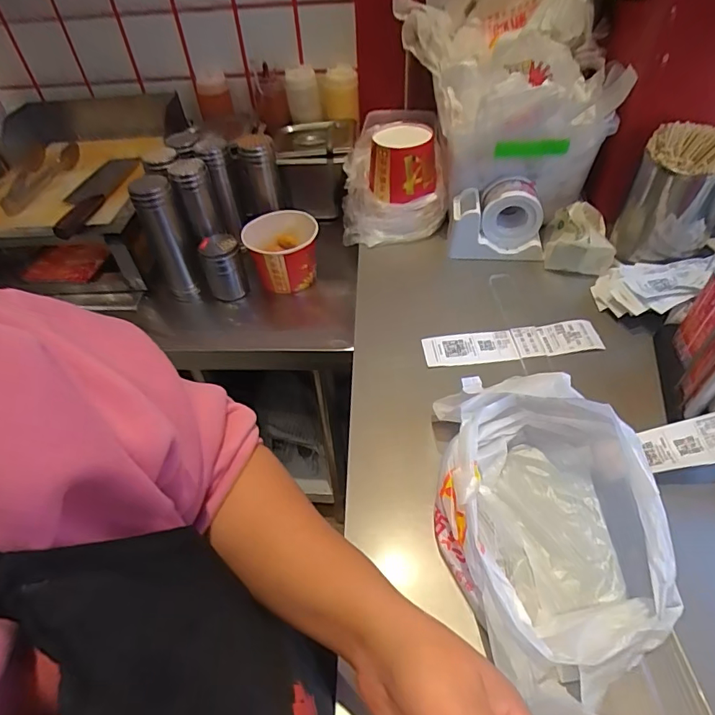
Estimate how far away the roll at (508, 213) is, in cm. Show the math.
Edges: (512, 177), (512, 250)
Physical size ≈ 11.7 cm
Apparent size = 250 - 177 = 73 px
Focal length ≈ 480 px
Depth = focal length × physical size / apparent size = 480 × 11.7 / 73 = 76.9 cm
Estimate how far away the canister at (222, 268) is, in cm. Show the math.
Edges: (215, 234), (230, 302)
Physical size ≈ 12.5 cm
Apparent size = √((230 - 215)² + (302 - 234)²) = 70 px
Depth = focal length × physical size / apparent size = 480 × 12.5 / 70 = 85.7 cm
